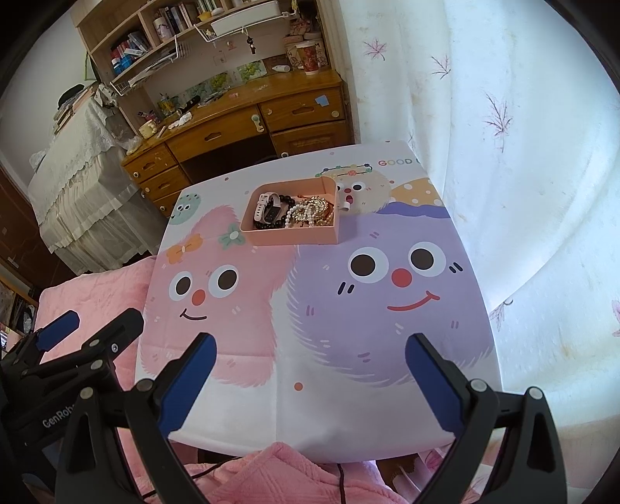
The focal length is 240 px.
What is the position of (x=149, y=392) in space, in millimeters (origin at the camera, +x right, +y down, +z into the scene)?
(-59, 45, 62)

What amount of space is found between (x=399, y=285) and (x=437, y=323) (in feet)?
0.278

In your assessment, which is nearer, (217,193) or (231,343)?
(231,343)

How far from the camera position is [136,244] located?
4.339 feet

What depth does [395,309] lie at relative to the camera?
334 mm

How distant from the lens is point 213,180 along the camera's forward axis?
61.0 cm

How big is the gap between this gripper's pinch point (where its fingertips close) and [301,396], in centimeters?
22.4

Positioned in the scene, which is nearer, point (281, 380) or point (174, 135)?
point (281, 380)

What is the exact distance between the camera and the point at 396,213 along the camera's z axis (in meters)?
0.419

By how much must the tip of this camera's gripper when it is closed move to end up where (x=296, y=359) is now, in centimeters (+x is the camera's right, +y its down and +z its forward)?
(-2.3, 9.8, 19.9)

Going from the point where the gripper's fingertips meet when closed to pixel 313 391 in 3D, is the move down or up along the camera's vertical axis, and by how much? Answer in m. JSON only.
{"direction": "down", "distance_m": 0.138}

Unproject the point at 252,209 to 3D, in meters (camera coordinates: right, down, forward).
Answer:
(-0.118, -0.116, 0.460)

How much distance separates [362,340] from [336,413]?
0.112 meters

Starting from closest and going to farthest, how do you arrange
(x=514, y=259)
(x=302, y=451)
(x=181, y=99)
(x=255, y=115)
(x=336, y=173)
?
(x=514, y=259) → (x=302, y=451) → (x=336, y=173) → (x=255, y=115) → (x=181, y=99)

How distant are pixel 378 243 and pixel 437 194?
0.184 metres

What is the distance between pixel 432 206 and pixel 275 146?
2.655 feet

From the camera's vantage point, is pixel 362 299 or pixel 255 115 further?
pixel 255 115

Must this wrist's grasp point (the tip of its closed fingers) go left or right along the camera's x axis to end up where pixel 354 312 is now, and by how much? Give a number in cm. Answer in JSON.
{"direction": "right", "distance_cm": 6.3}

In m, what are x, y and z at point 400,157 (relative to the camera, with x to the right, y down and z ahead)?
(0.214, -0.263, 0.499)

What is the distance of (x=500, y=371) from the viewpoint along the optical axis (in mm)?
242

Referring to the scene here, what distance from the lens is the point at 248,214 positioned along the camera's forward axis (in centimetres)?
44.7

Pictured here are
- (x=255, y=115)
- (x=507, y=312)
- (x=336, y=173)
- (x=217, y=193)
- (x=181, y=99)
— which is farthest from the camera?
(x=181, y=99)

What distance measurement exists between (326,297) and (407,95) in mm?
451

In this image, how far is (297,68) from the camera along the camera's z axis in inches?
36.46

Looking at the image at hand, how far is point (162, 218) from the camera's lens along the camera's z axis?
133.7cm

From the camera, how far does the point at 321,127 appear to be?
2.927 feet

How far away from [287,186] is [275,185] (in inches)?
1.01
